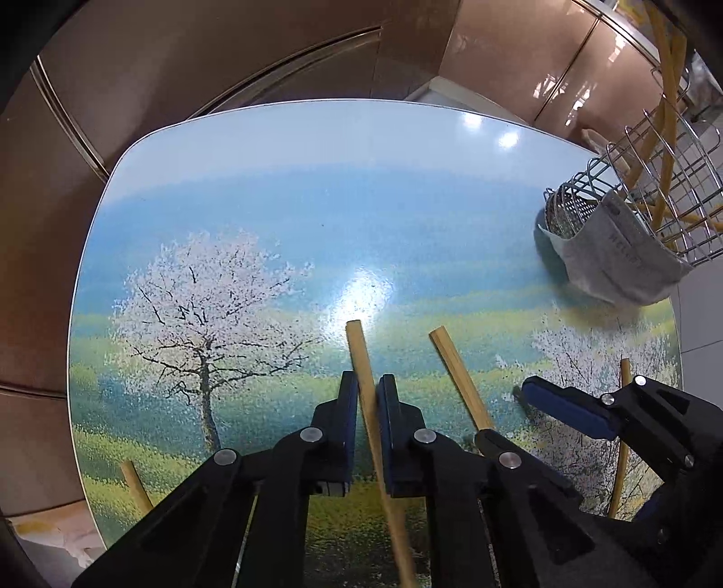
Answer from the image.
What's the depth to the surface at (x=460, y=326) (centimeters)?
14.1 centimeters
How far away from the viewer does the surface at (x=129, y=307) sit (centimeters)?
12.0 centimeters
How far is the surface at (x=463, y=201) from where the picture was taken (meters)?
0.165 meters
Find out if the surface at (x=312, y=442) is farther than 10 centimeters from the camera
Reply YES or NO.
NO
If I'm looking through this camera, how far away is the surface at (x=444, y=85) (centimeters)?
86.1 centimeters
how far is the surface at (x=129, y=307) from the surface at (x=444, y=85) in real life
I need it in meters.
1.281 meters
